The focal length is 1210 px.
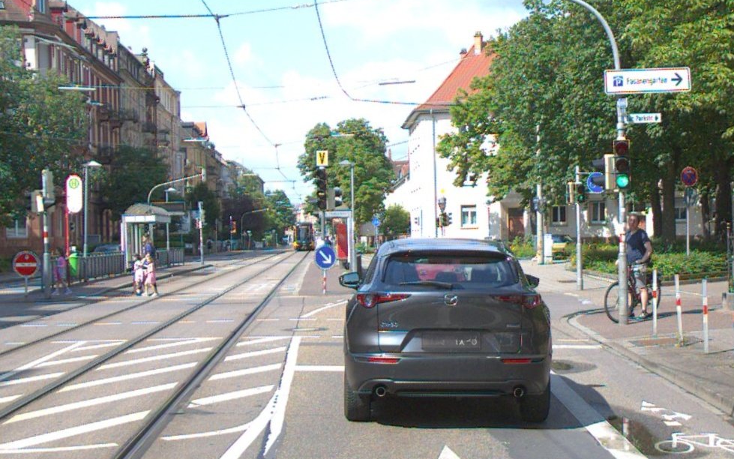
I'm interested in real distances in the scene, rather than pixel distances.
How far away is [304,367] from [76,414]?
4.26 metres

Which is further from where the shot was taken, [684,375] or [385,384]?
[684,375]

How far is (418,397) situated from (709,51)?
2057 cm

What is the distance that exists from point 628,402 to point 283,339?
7.69 metres

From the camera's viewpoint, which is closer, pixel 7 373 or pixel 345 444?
pixel 345 444

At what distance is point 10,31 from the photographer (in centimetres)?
6876

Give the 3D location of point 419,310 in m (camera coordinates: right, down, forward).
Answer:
(0.42, 0.62, 9.65)

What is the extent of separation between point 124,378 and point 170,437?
431cm

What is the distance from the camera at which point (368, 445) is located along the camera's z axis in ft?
30.2

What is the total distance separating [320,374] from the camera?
13797 mm

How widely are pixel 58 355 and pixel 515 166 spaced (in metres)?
55.6

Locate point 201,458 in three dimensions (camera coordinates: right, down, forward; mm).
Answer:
(-1159, 1534, 8581)

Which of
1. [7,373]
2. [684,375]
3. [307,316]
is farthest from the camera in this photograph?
[307,316]

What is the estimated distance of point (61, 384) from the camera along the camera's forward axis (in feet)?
43.3

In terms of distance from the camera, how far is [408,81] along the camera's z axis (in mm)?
55569

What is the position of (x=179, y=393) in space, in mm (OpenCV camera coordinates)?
(-1845, 1543, 12066)

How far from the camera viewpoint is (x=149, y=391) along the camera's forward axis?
12.3 m

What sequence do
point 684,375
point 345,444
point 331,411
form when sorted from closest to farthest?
point 345,444 → point 331,411 → point 684,375

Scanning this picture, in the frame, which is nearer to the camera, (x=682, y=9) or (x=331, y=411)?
(x=331, y=411)

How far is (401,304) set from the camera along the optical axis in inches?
381

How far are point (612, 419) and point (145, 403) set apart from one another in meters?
4.30

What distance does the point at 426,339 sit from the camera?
970 centimetres

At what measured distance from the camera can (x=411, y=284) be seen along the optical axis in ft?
31.9
